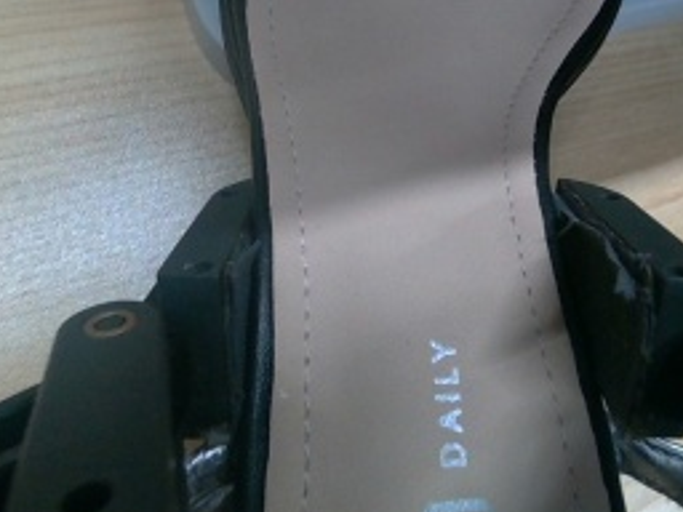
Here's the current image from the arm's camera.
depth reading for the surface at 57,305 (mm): 112
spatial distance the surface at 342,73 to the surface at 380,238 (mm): 26
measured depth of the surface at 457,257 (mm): 75
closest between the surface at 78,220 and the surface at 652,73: surface at 78,220
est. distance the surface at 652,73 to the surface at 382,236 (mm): 119
